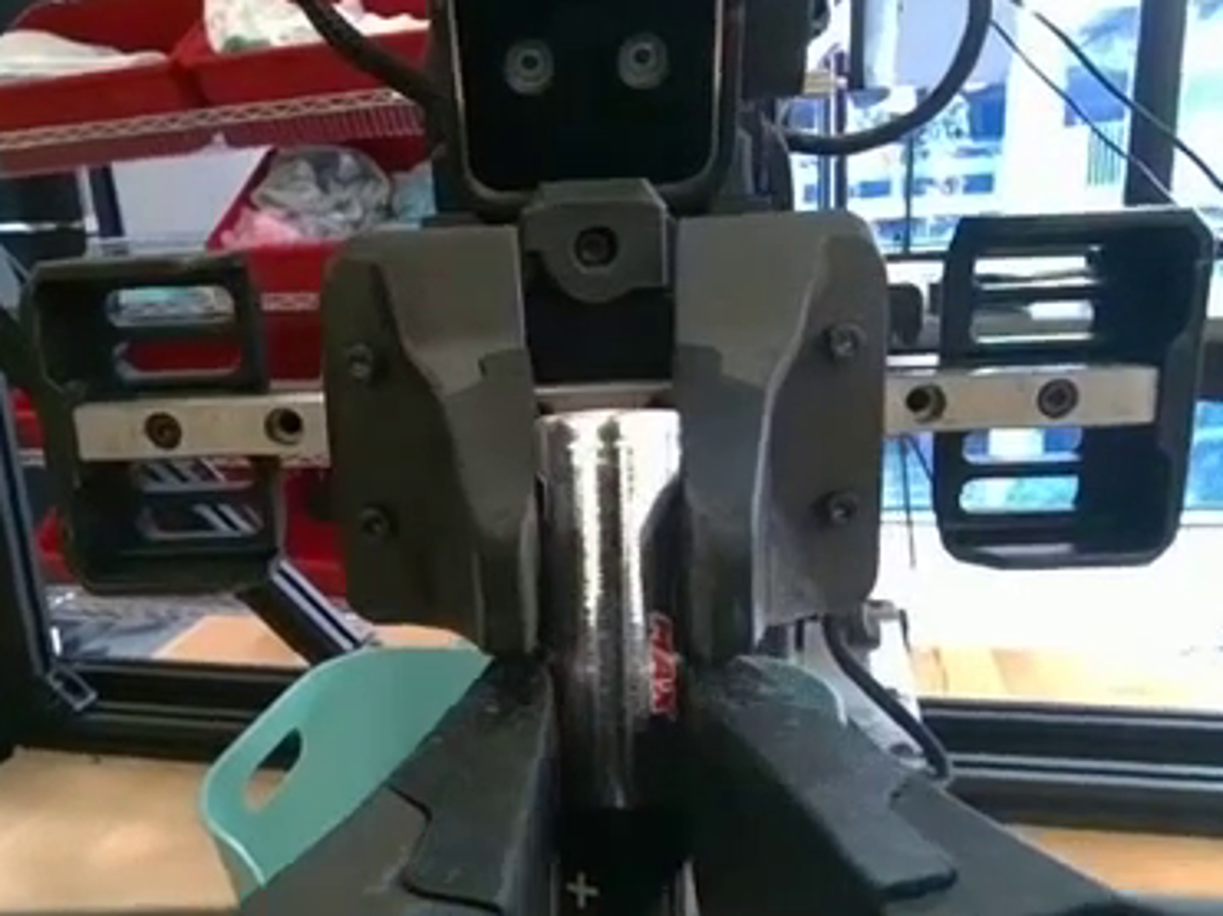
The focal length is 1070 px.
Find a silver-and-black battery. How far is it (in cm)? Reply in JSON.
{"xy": [611, 453], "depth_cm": 10.3}
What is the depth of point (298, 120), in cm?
207.6
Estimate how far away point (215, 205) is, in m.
2.729
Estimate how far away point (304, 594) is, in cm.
49.0
